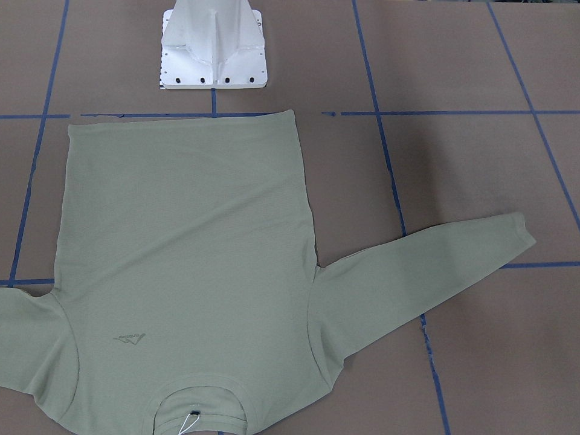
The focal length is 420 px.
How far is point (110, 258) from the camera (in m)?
0.837
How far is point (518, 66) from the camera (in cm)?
111.8
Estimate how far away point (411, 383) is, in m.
0.760
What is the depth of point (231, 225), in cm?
87.3
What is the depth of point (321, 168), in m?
0.952
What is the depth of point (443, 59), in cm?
111.2
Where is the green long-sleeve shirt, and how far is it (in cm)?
(187, 286), 81.8 cm
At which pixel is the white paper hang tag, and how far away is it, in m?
(198, 412), 0.723 m
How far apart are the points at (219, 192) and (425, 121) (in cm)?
54.1
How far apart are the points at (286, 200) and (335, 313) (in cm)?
26.0
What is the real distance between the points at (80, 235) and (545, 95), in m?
1.185
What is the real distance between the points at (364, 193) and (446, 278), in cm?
24.4
